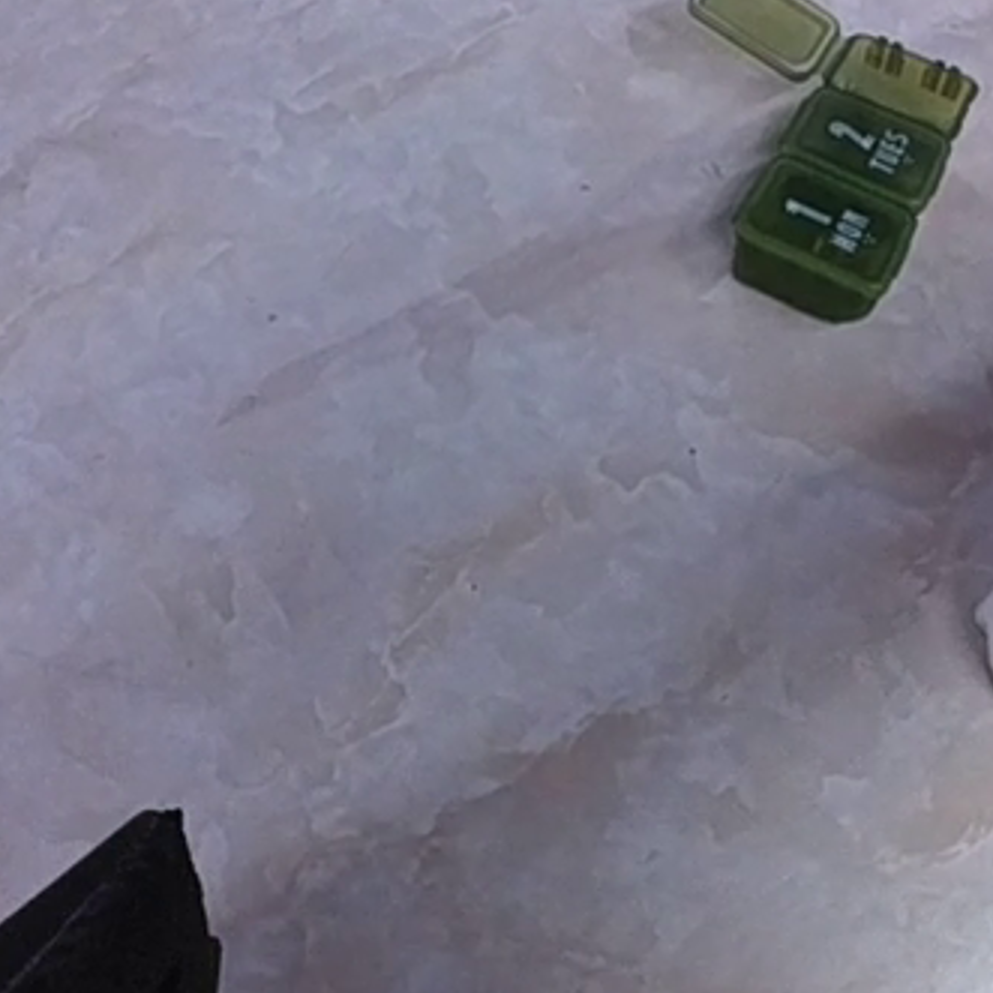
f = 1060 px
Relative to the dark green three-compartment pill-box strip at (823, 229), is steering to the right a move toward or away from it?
toward
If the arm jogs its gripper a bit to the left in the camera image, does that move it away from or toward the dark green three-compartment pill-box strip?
away from
